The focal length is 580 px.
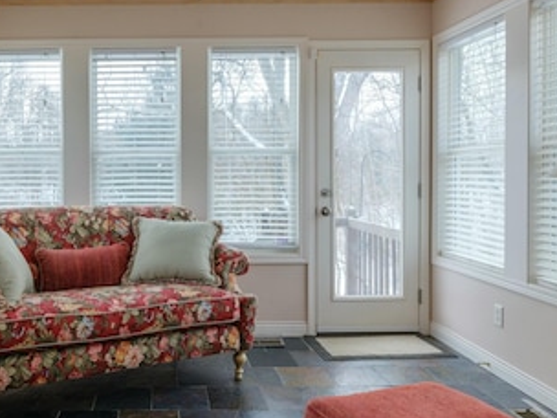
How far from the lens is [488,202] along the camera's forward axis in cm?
384

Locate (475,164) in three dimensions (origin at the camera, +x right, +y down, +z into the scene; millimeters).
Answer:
(1248, -287, 4004)

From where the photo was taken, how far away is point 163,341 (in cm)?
309

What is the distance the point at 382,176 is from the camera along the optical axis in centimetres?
450

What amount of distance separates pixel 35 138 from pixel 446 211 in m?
3.04

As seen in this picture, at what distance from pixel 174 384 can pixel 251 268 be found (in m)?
1.25

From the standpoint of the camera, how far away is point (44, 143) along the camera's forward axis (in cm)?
415

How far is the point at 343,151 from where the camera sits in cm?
446

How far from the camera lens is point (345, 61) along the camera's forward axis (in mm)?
4433

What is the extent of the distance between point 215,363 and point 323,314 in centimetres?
108

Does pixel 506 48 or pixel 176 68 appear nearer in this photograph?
pixel 506 48

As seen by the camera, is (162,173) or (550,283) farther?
(162,173)

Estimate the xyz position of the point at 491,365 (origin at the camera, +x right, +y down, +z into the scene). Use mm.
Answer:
(1266, 952, 3728)

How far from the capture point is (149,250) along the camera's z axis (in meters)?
3.53

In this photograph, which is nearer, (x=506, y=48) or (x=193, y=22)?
(x=506, y=48)

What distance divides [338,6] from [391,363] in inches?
100

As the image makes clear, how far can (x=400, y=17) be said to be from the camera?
448 cm

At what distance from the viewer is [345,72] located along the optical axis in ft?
14.6

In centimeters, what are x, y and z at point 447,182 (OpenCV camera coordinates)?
(117, -18, 435)

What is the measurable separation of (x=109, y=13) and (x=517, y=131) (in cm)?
283

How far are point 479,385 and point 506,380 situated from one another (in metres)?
0.21
